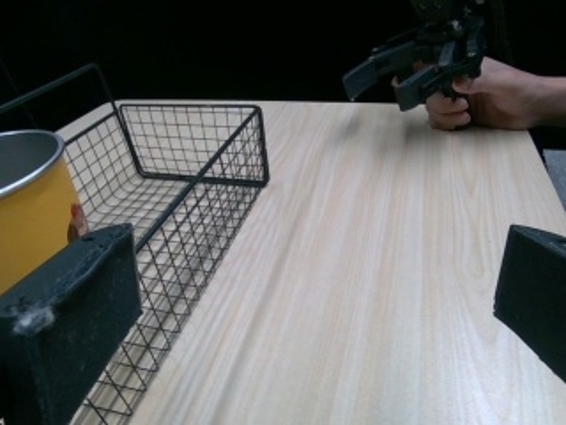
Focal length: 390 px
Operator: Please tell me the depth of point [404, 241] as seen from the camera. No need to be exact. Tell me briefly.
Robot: Around 11 in.
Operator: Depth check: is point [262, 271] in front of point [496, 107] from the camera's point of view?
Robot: Yes.
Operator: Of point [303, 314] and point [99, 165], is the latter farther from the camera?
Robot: Yes.
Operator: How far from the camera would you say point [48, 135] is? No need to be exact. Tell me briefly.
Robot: Roughly 8 in.
